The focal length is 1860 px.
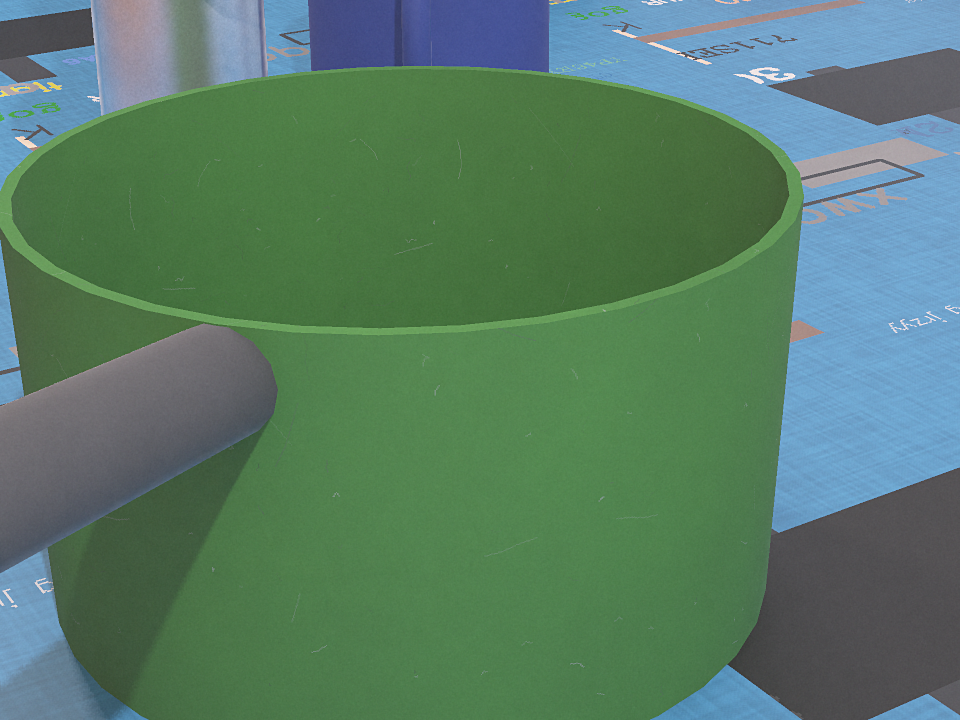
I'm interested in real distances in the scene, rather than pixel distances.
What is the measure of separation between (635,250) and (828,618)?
109 mm

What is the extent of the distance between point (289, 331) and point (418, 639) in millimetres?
67

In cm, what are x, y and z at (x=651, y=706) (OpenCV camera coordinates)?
(3.5, 7.0, 37.7)

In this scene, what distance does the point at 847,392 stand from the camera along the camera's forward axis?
517 mm

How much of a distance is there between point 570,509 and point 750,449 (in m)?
0.05

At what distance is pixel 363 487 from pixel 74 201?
133mm

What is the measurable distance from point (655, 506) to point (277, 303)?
16.4cm

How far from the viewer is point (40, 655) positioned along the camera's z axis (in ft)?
1.32

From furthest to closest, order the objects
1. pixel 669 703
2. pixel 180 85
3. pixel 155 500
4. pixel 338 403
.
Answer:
pixel 180 85
pixel 669 703
pixel 155 500
pixel 338 403

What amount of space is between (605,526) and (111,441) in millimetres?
108

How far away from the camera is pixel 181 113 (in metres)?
0.45

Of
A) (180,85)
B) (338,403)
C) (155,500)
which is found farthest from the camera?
(180,85)

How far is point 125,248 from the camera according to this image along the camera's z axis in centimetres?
45.0

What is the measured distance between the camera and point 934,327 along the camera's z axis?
55.8 cm

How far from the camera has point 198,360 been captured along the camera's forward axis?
12.18 inches

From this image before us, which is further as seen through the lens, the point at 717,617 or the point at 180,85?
the point at 180,85

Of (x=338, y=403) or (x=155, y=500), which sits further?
(x=155, y=500)

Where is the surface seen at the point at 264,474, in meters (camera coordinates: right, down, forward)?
(-0.039, 0.021, 0.337)

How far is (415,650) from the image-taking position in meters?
0.35

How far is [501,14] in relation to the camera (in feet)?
2.21

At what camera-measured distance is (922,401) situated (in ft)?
1.68

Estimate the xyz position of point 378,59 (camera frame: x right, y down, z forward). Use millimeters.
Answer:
(-37, -109, 673)
